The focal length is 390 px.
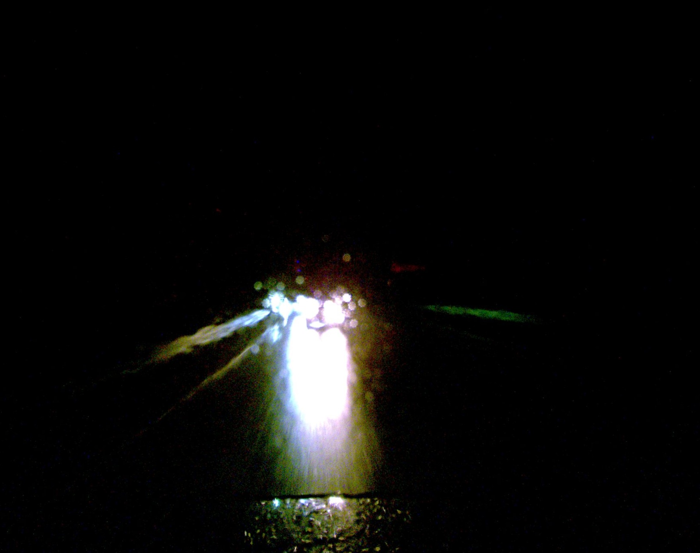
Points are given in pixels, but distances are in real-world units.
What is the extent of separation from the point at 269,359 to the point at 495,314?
922 cm

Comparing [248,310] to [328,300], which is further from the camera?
[248,310]

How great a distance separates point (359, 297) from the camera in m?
74.5

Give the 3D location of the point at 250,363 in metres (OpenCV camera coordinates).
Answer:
(-2.50, 2.18, 9.69)

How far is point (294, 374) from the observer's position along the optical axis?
8.16 meters

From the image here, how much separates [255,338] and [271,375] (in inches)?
276

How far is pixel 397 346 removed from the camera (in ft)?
39.3

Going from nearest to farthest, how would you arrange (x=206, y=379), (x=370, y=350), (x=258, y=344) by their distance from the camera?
(x=206, y=379) → (x=370, y=350) → (x=258, y=344)

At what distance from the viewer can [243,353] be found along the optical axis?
1109 centimetres

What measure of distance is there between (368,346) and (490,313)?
6.09 meters

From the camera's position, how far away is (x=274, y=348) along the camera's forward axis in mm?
12335

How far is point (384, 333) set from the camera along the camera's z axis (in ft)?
52.4

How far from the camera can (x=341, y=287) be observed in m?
20.4

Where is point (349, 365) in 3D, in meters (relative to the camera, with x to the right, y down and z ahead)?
(0.00, 2.09, 9.13)

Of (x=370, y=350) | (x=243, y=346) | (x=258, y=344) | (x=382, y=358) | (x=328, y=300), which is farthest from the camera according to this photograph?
(x=328, y=300)

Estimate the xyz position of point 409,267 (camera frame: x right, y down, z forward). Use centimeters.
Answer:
(1101, -169, 7444)

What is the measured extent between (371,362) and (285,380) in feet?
8.57

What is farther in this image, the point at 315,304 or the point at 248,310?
the point at 248,310

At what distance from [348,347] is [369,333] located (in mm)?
3902

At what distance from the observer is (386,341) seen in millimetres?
13645

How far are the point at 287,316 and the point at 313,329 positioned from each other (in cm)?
1127

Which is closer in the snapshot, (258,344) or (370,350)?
(370,350)

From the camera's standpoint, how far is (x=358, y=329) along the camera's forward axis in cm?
1829
